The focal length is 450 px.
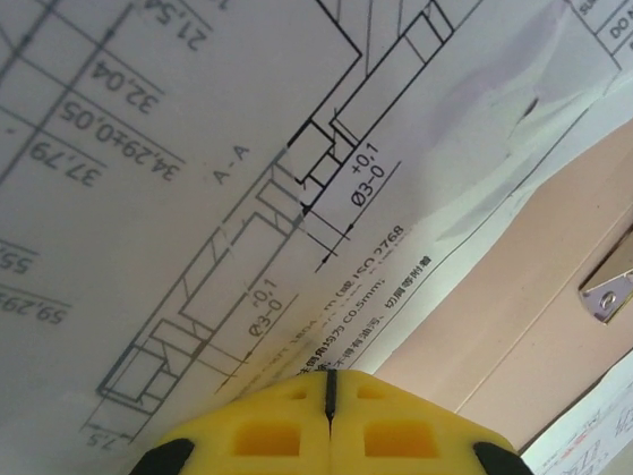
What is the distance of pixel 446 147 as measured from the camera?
7.4cm

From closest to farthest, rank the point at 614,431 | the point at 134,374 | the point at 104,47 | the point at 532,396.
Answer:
1. the point at 104,47
2. the point at 134,374
3. the point at 532,396
4. the point at 614,431

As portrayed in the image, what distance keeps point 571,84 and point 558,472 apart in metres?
0.245

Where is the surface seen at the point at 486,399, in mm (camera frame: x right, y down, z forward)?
(54, 51, 139)

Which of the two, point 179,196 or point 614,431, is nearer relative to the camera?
point 179,196

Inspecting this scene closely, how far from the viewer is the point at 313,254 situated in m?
0.072

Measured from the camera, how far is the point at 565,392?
6.96 inches

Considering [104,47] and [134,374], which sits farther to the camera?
[134,374]

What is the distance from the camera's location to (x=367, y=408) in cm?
7.3

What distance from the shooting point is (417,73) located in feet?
0.208

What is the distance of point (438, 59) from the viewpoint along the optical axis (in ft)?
0.209

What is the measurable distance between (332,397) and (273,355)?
13mm

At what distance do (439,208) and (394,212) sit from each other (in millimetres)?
11

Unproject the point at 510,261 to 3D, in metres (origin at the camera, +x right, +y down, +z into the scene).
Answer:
(0.046, 0.006, 0.104)

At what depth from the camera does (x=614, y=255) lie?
0.423 feet

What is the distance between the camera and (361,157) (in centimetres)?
6.7

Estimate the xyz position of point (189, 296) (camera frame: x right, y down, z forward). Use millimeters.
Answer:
(-18, 8, 64)

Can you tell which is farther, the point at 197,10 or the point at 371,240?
the point at 371,240

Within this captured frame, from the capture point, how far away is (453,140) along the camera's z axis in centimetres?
7.3

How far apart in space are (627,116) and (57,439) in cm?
12.6

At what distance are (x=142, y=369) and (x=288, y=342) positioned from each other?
0.081 feet

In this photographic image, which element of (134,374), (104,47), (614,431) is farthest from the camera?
(614,431)

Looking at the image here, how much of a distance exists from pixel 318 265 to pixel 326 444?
0.088 ft
